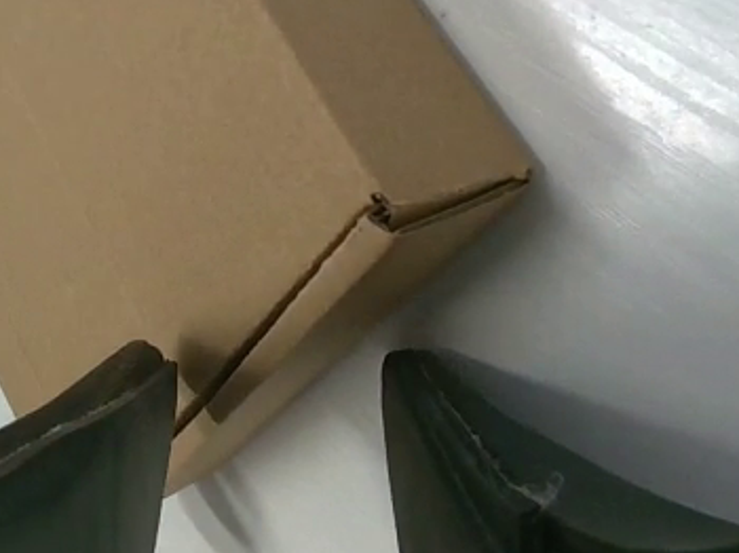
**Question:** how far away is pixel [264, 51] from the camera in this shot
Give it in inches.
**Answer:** 4.4

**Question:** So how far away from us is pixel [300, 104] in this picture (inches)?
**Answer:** 4.3

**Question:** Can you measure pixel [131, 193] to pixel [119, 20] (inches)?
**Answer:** 1.2

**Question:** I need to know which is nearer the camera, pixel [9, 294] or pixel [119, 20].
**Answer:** pixel [119, 20]

